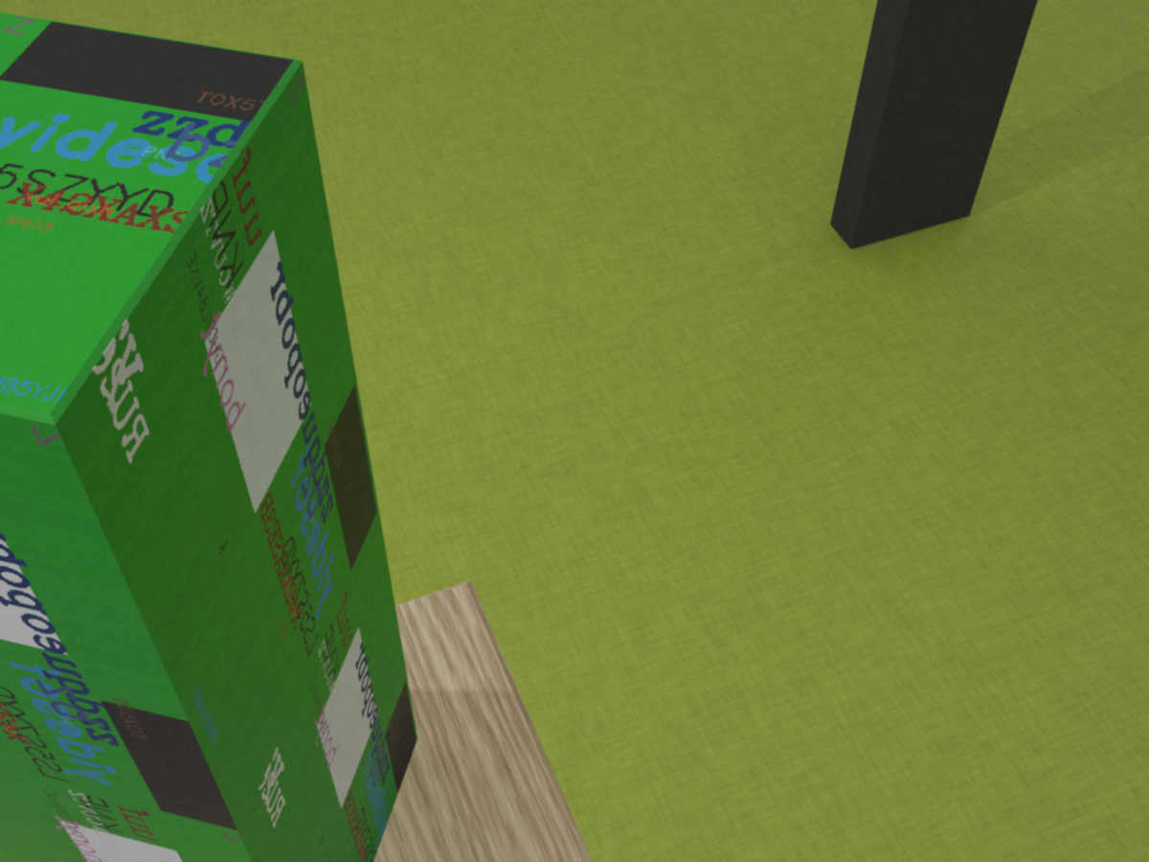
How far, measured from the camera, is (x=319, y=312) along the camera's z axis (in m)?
0.210

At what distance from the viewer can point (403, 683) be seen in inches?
12.40

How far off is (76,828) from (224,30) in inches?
79.98

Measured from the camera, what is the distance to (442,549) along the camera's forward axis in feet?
4.648

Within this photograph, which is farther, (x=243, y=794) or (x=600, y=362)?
(x=600, y=362)

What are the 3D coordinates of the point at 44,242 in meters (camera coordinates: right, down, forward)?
(-0.065, -0.023, 0.157)

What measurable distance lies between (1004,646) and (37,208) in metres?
1.317

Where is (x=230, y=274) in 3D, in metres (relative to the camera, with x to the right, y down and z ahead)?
(-0.047, -0.021, 0.175)

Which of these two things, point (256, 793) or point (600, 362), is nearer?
point (256, 793)

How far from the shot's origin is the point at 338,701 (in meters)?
0.264

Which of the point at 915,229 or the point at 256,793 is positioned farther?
the point at 915,229

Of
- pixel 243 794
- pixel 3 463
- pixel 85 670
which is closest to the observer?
pixel 3 463

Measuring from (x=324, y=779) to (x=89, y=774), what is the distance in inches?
2.28

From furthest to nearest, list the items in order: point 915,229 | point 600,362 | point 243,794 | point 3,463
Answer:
point 915,229 > point 600,362 > point 243,794 > point 3,463

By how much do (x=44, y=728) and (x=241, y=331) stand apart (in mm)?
77

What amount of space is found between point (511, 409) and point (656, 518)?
0.769 ft

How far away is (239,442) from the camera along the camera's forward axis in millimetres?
189

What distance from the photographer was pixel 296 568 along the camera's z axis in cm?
22.3

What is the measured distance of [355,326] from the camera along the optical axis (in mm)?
1641

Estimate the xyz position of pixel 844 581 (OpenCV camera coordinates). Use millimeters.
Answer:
(294, 164, 1395)

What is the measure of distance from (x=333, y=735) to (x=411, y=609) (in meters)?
0.105

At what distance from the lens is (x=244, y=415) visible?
0.619 ft

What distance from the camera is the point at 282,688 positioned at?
22.8 cm
